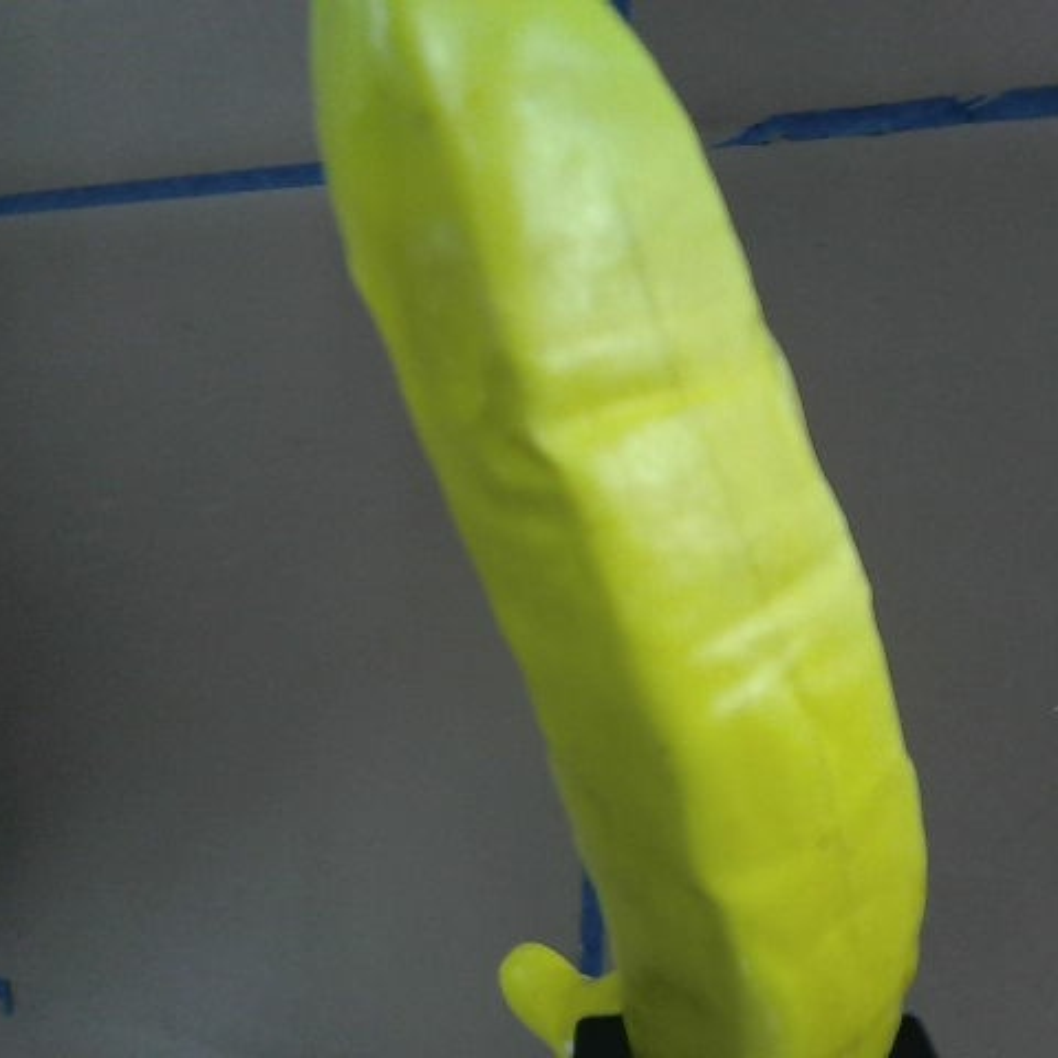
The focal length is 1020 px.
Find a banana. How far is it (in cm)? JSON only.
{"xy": [547, 263], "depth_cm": 10.7}
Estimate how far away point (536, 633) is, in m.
0.116
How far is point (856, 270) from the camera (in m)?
0.352
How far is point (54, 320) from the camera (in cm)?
49.4
